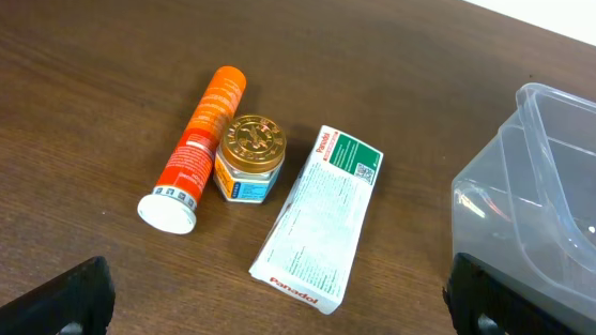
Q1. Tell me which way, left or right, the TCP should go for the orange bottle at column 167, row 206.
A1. left

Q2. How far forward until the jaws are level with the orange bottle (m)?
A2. 0.092 m

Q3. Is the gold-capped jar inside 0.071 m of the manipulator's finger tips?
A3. no

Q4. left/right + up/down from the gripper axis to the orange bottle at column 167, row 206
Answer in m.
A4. left: 0.066 m, down: 0.042 m

